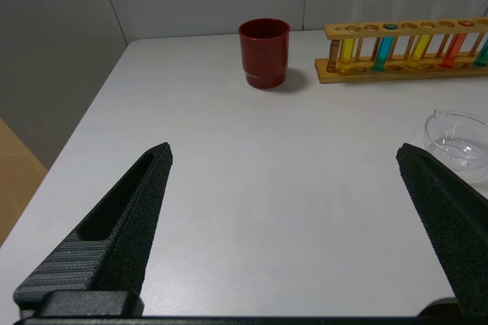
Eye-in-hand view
Would pulling the blue tube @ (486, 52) to the left bring it closer to the centre of the photo?
Answer:
yes
After flipping this image so left swaps with right, is the blue tube on the right or left?
Answer:
left
